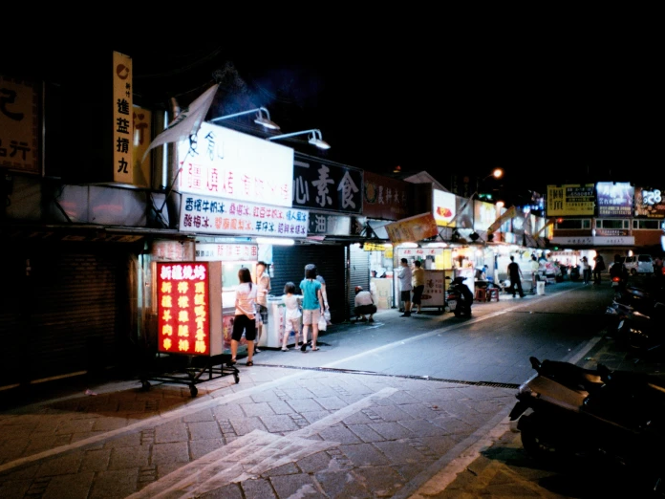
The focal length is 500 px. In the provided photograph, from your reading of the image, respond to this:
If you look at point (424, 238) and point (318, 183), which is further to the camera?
point (424, 238)

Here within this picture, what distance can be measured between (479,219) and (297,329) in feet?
53.6

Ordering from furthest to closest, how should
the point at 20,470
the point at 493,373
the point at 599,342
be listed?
1. the point at 599,342
2. the point at 493,373
3. the point at 20,470

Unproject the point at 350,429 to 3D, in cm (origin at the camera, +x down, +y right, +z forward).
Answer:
(240, 24, 670)

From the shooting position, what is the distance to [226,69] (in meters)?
12.9

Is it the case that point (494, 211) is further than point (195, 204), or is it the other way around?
point (494, 211)

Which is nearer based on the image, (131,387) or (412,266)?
(131,387)

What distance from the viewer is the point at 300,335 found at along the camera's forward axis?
13.0 m

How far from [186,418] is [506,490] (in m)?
4.54

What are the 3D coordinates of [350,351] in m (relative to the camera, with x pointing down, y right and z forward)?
(2.44, 0.43, 12.08)

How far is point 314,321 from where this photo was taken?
12.2m

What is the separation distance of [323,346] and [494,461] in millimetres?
7467

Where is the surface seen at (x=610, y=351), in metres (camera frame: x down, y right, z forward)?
(2.36, 6.44, 11.48)

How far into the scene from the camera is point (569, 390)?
5.18 m

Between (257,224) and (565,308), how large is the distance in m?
14.3

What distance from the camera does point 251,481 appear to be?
17.1 ft

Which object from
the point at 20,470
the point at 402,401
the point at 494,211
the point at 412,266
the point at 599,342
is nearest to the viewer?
the point at 20,470

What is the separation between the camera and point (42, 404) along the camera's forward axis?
317 inches

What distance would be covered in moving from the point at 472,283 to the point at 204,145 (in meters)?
15.5

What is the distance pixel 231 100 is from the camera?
12.6 metres

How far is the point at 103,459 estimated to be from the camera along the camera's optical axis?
5.87 meters

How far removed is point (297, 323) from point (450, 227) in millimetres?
11873

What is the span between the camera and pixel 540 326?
15.3 m
